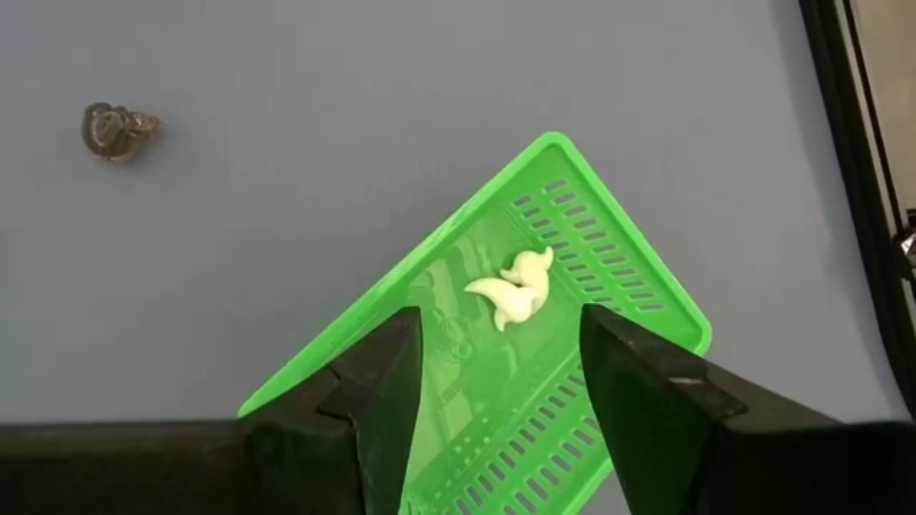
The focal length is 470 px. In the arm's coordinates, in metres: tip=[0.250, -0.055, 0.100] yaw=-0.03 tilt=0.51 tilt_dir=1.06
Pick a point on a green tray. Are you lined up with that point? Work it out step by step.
Green tray: at (601, 249)
Where the gripper would land: (418, 320)
Error right in the image ≈ 0.071 m
Error up in the image ≈ 0.030 m
Image right, in the arm's axes = (cos(yaw), sin(yaw)) = (cos(-0.03), sin(-0.03)) = (1.000, -0.030)
Image up, in the arm's axes = (-sin(yaw), cos(yaw)) = (0.030, 1.000)
Move = error right * image right + error up * image up = 0.071 * (1.000, -0.030) + 0.030 * (0.030, 1.000) = (0.072, 0.028) m
Goal = tip + move = (0.250, -0.055) + (0.072, 0.028) = (0.322, -0.027) m
Distance to move = sqrt(0.072^2 + 0.028^2) = 0.077 m
Lined up (within 0.02 m)? 0.077 >= 0.02, so no
